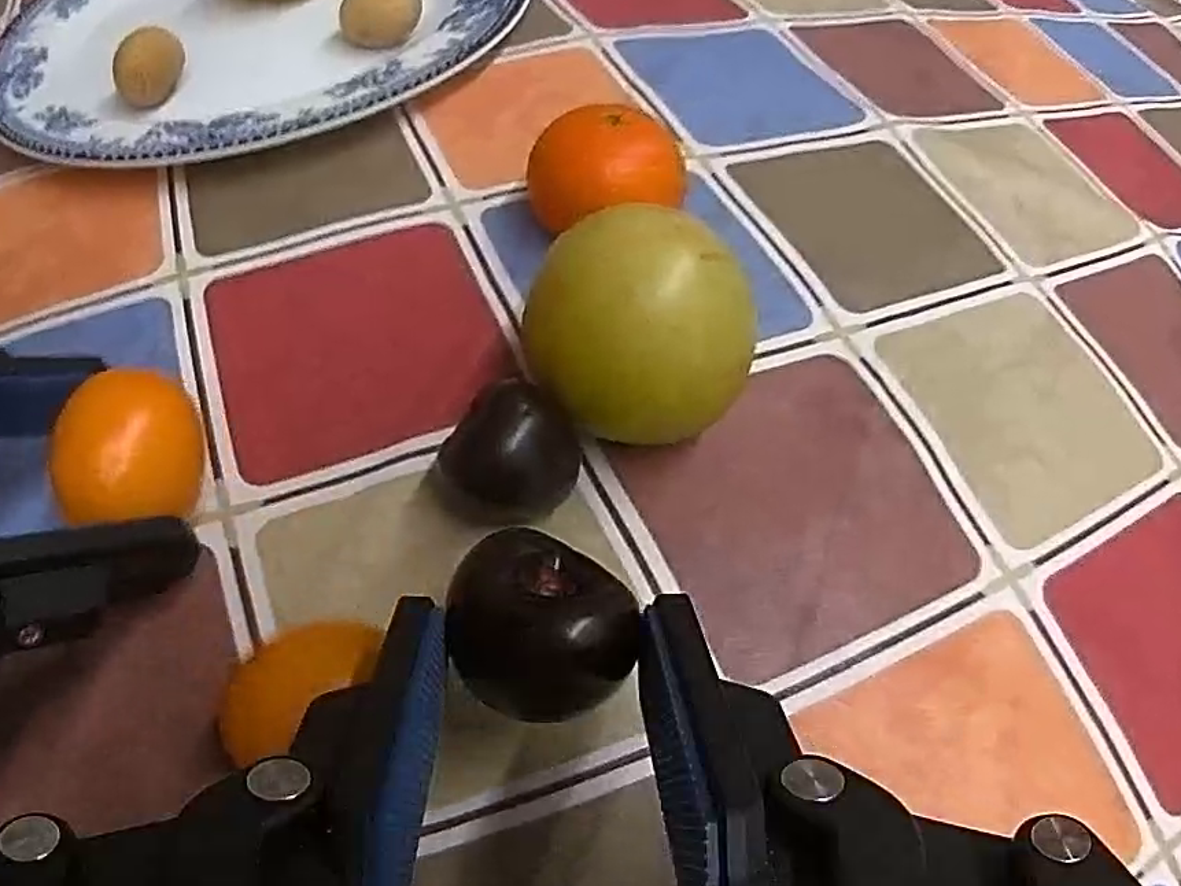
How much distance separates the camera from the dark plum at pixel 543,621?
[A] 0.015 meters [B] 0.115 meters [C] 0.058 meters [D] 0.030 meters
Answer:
[B]
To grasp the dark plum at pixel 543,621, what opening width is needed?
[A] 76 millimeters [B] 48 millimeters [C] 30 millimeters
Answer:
[C]
